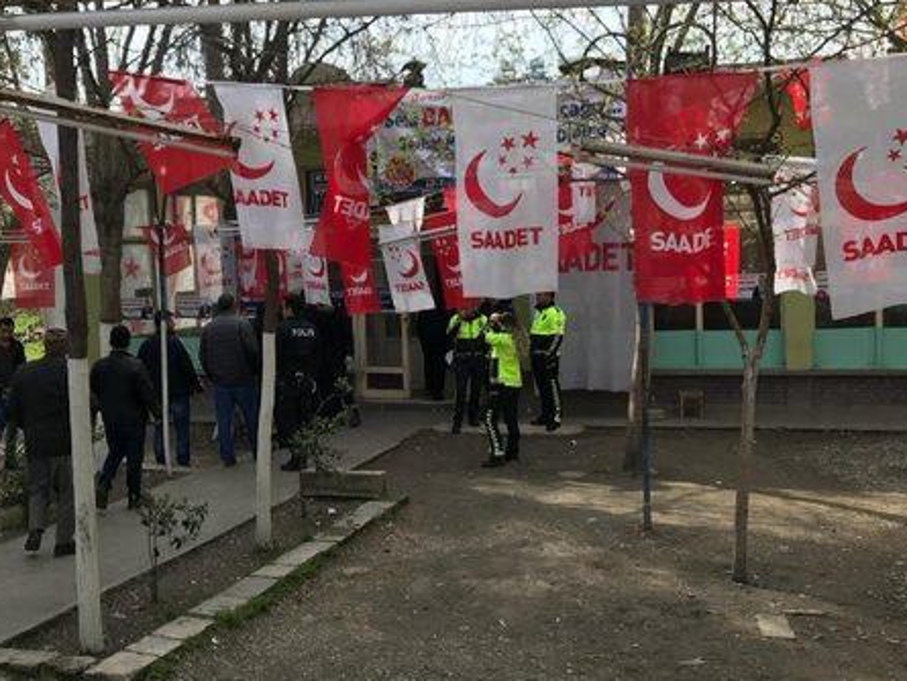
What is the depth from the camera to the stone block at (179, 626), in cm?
609.0
